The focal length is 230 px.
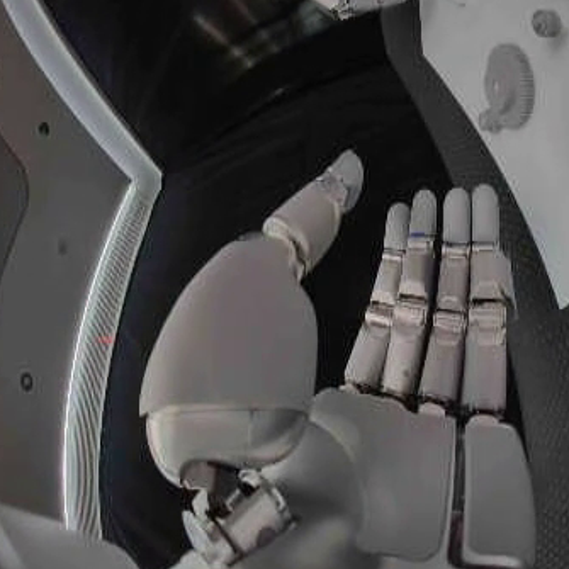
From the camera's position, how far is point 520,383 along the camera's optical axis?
18.6 cm

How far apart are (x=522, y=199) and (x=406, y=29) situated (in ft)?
1.243

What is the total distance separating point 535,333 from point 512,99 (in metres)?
0.197

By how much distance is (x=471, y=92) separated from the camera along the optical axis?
168 millimetres

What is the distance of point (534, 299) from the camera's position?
0.143 meters

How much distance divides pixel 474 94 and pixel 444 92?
0.352ft

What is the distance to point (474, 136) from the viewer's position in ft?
0.648

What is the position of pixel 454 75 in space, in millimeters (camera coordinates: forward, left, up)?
(193, -215, 222)

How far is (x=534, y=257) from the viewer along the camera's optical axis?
0.133 meters

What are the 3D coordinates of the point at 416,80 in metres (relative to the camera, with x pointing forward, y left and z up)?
(0.347, -0.264, 0.344)

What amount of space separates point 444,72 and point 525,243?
0.233 m

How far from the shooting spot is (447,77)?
21.2 centimetres

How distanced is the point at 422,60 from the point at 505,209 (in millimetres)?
288

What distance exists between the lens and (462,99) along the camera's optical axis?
19.2 centimetres

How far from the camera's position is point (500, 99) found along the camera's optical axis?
0.106 metres

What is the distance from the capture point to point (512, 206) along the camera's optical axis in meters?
0.155

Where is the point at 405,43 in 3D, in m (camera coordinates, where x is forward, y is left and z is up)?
(0.330, -0.238, 0.415)
